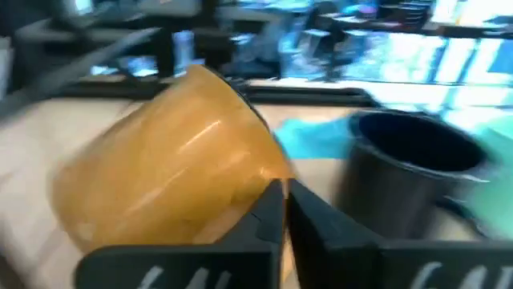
In this image, how far are the gripper's fingertips from the black mug seen at (409,172) (inches)? My estimate: 3 inches.
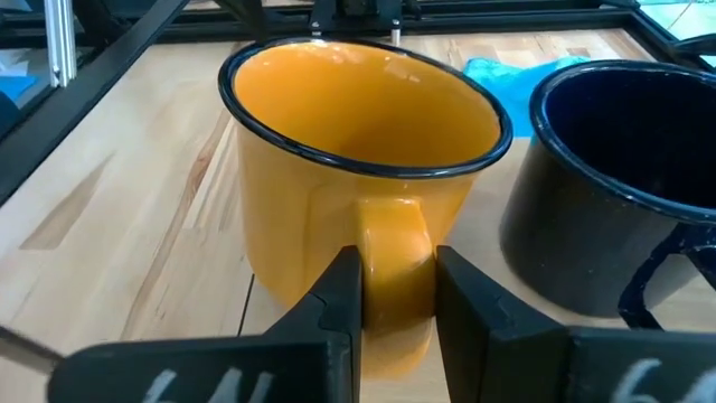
In this image, how far are the gripper's fingertips from the black mug seen at (627,191) (inches)? My estimate: 3 inches.
